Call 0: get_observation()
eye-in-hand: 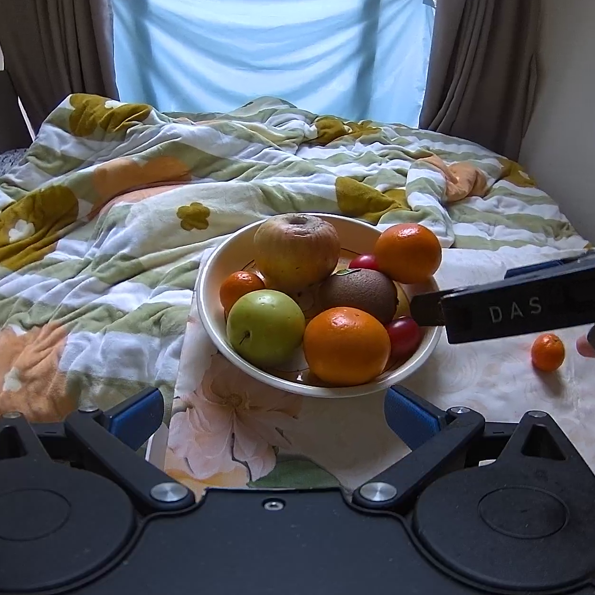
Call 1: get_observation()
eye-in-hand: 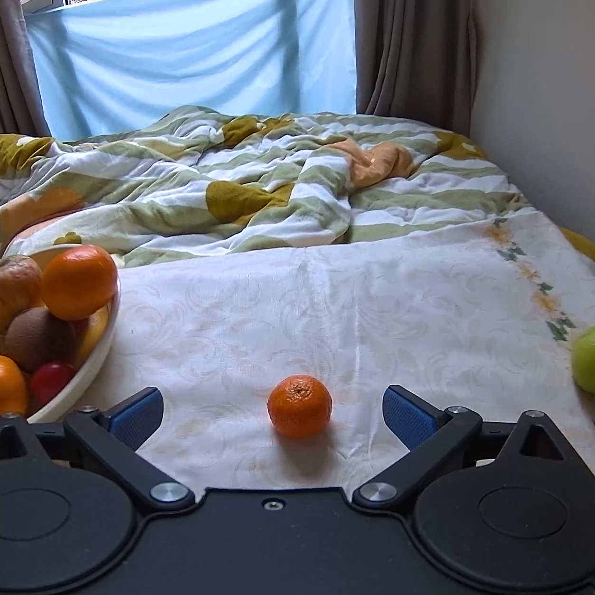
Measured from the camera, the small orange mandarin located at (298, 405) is 0.180 meters away.
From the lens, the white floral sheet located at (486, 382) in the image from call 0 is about 0.249 meters away.
